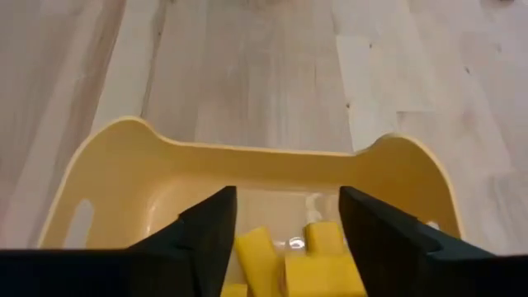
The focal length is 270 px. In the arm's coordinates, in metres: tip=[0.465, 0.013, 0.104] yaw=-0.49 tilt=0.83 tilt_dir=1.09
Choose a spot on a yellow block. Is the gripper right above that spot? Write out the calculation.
Yellow block: at (259, 259)
Where the gripper would land: (282, 235)
Offset right in the image ≈ -0.016 m
Offset up in the image ≈ -0.017 m
Image right, in the arm's axes = (cos(yaw), sin(yaw)) = (cos(-0.49), sin(-0.49)) = (0.882, -0.471)
Image up, in the arm's axes = (-sin(yaw), cos(yaw)) = (0.471, 0.882)
Move = offset right * image right + offset up * image up = -0.016 * (0.882, -0.471) + (-0.017) * (0.471, 0.882) = (-0.022, -0.007) m
Goal = tip + move = (0.465, 0.013) + (-0.022, -0.007) = (0.443, 0.006) m
Length of the move = sqrt((-0.022)^2 + (-0.007)^2) = 0.023 m
Lined up (within 0.02 m)? 0.023 >= 0.02, so no
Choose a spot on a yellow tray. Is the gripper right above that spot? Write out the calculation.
Yellow tray: at (140, 176)
Where the gripper would land: (282, 235)
Offset right in the image ≈ -0.098 m
Offset up in the image ≈ 0.035 m
Image right, in the arm's axes = (cos(yaw), sin(yaw)) = (cos(-0.49), sin(-0.49)) = (0.882, -0.471)
Image up, in the arm's axes = (-sin(yaw), cos(yaw)) = (0.471, 0.882)
Move = offset right * image right + offset up * image up = -0.098 * (0.882, -0.471) + 0.035 * (0.471, 0.882) = (-0.070, 0.077) m
Goal = tip + move = (0.465, 0.013) + (-0.070, 0.077) = (0.395, 0.090) m
Length of the move = sqrt((-0.070)^2 + 0.077^2) = 0.104 m
Lined up (within 0.02 m)? 0.104 >= 0.02, so no
